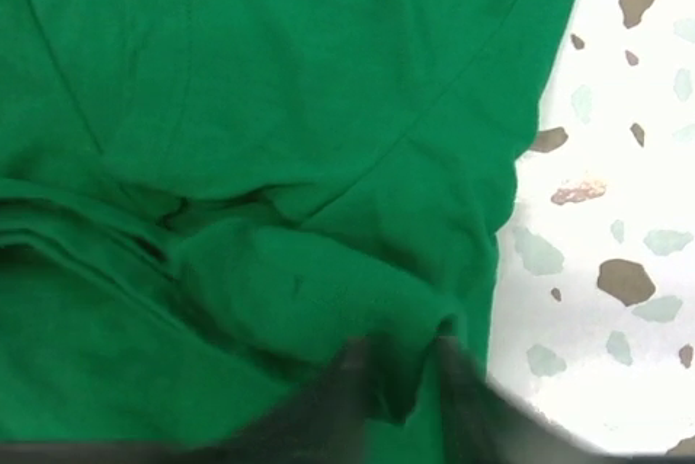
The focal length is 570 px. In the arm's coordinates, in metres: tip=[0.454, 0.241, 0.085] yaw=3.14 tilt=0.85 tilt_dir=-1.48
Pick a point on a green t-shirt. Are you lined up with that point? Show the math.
Green t-shirt: at (220, 69)
Going straight down, the gripper lands at: (411, 335)
Error right in the image: about -0.069 m
Error up in the image: about 0.091 m
Image right, in the arm's axes = (cos(yaw), sin(yaw)) = (cos(3.14), sin(3.14)) = (-1.000, 0.002)
Image up, in the arm's axes = (-sin(yaw), cos(yaw)) = (-0.002, -1.000)
Move = error right * image right + error up * image up = -0.069 * (-1.000, 0.002) + 0.091 * (-0.002, -1.000) = (0.069, -0.091) m
Goal = tip + move = (0.454, 0.241) + (0.069, -0.091) = (0.523, 0.150) m
Distance to move = sqrt(0.069^2 + (-0.091)^2) = 0.114 m
Lined up (within 0.02 m)? 0.114 >= 0.02, so no
